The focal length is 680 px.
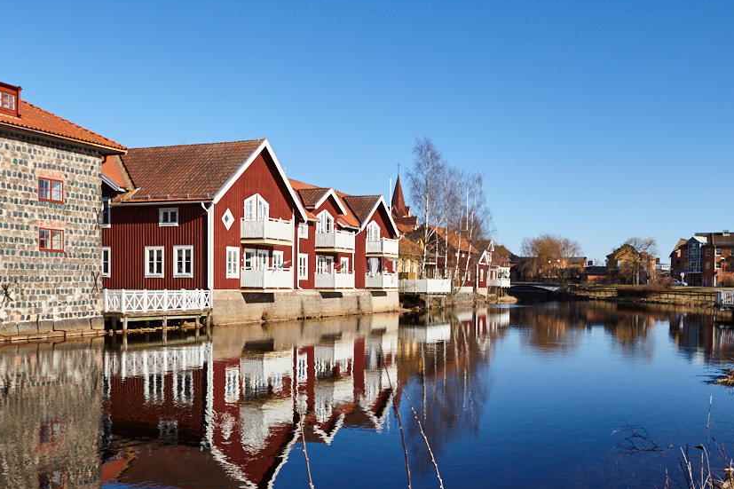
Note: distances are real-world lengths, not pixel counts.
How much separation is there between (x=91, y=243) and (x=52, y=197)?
2473mm

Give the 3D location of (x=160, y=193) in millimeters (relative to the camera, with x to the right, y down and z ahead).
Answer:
(-10113, -2496, 34533)

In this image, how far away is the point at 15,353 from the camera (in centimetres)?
2091

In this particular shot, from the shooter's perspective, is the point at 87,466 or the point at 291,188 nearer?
the point at 87,466

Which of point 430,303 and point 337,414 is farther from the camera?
point 430,303

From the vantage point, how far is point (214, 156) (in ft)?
118

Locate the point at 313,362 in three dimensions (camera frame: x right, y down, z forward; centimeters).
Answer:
(-153, 343, 1985)

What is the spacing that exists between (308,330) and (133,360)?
12.3 meters

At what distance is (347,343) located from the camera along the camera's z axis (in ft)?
83.6

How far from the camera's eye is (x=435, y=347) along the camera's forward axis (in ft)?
84.7

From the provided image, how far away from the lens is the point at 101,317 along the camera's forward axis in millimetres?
28294

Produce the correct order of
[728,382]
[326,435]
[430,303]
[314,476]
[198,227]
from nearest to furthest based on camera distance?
[314,476]
[326,435]
[728,382]
[198,227]
[430,303]

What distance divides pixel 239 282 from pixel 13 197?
12064mm

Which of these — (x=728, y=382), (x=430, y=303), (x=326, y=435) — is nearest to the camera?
(x=326, y=435)

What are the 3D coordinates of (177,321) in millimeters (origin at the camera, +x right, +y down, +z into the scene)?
(-8577, 3546, 31720)

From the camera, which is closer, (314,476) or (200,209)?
(314,476)

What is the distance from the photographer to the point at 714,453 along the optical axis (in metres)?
10.3

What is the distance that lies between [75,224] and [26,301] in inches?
151

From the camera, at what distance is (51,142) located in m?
26.9

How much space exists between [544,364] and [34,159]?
1984 cm

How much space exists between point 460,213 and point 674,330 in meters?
24.3

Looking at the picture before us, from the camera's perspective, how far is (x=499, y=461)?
9.76 m

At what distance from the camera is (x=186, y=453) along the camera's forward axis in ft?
32.9
